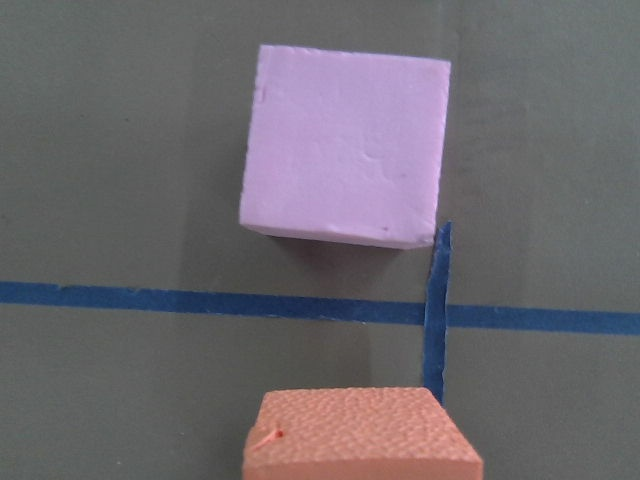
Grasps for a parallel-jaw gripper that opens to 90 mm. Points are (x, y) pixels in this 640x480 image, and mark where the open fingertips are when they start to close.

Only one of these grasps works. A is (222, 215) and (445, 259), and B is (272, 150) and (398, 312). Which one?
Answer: A

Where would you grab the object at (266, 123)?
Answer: [[232, 150], [454, 174]]

